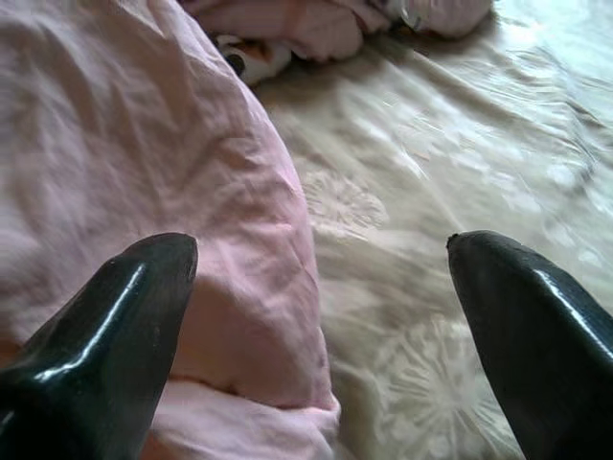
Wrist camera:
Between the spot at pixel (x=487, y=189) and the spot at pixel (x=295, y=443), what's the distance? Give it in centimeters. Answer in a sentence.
The straight-line distance between the spot at pixel (x=487, y=189) and the spot at pixel (x=295, y=443) is 22.9cm.
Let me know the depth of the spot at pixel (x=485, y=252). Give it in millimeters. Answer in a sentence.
The distance between the lens and the spot at pixel (x=485, y=252) is 84mm.
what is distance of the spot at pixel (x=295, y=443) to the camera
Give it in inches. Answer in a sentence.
The camera sees the spot at pixel (x=295, y=443) at a depth of 4.8in.
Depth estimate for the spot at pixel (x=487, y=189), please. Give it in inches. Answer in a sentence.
The spot at pixel (x=487, y=189) is at a depth of 11.0in.
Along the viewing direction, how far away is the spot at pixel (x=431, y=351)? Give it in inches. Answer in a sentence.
From the viewpoint of this photo, the spot at pixel (x=431, y=351) is 7.5in away.
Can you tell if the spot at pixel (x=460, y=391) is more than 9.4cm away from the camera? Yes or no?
Yes
